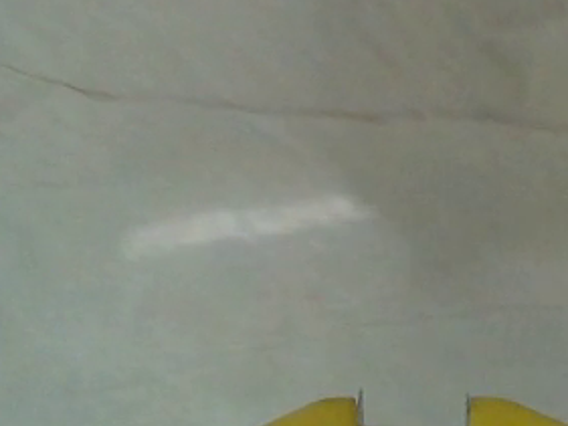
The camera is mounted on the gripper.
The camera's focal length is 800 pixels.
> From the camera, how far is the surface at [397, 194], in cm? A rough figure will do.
11 centimetres
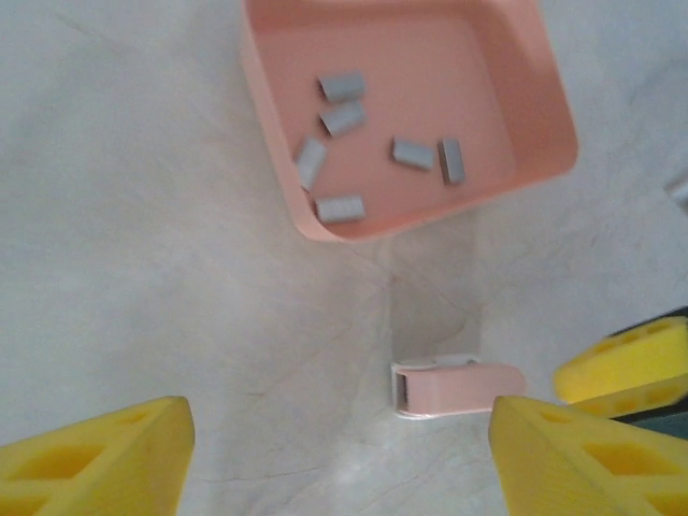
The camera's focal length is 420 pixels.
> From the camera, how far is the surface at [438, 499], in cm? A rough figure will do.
24 centimetres
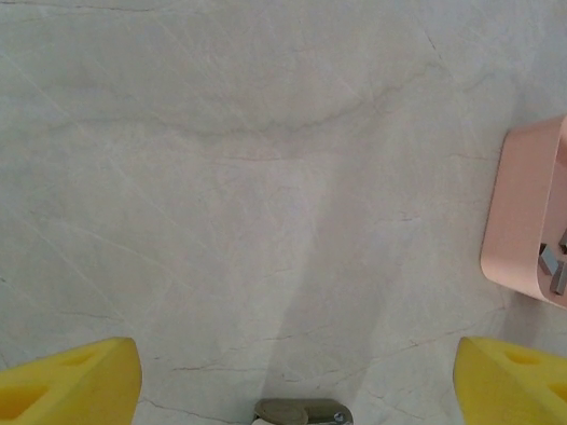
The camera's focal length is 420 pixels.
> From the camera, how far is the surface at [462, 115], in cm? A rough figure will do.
29 centimetres
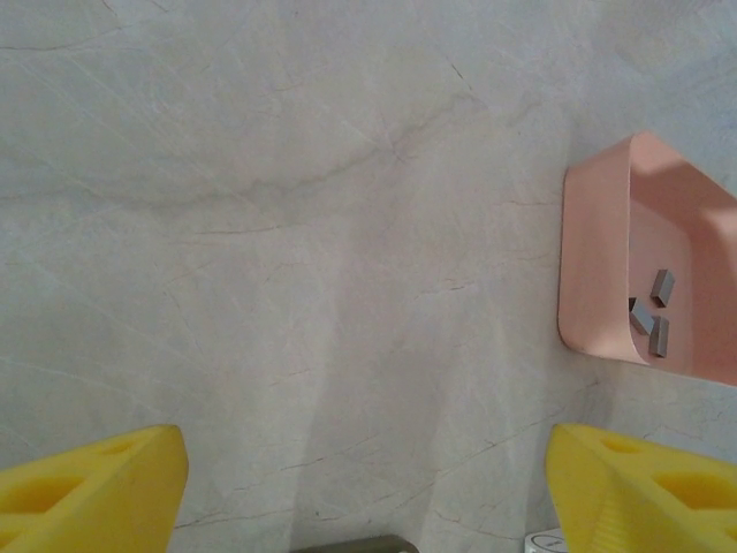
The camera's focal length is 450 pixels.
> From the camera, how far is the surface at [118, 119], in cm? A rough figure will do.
15 centimetres
